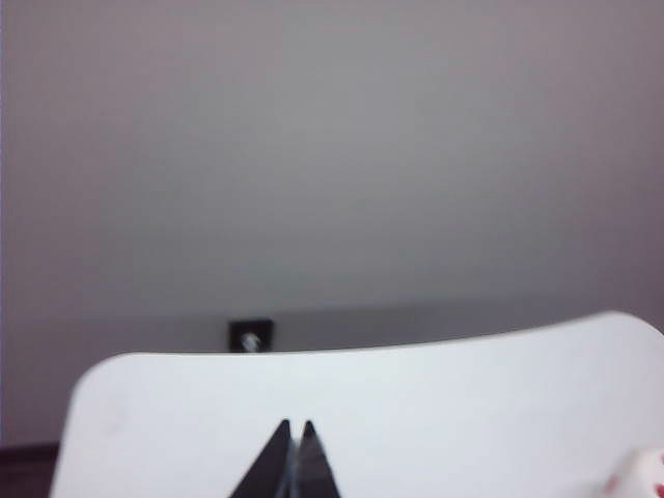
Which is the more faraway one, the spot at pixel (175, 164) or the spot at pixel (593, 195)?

the spot at pixel (593, 195)

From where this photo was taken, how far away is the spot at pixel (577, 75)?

771 millimeters

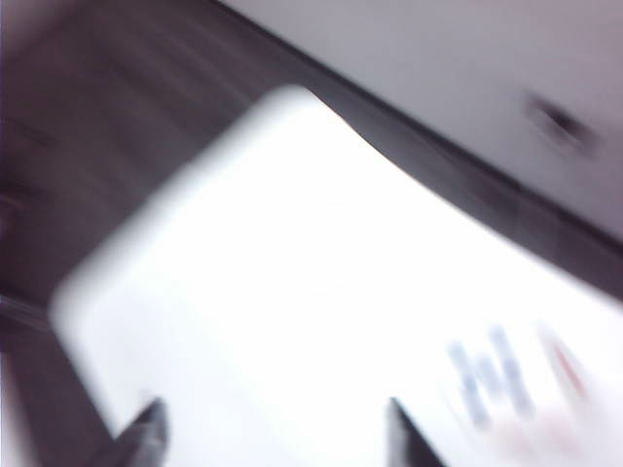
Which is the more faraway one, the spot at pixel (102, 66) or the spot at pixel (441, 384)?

the spot at pixel (102, 66)

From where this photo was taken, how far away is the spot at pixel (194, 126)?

1554 millimeters

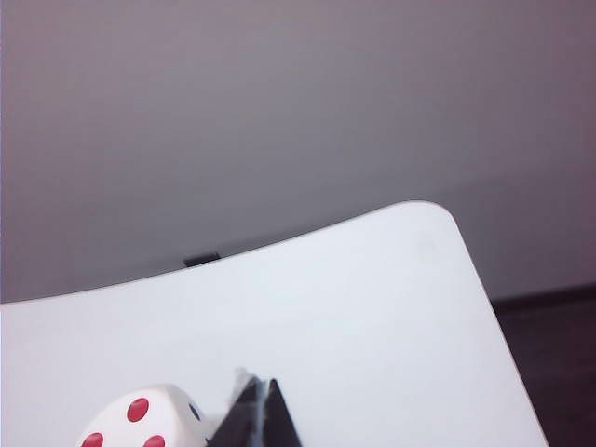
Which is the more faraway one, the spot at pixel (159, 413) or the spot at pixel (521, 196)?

the spot at pixel (521, 196)

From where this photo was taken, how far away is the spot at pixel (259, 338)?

408 millimeters

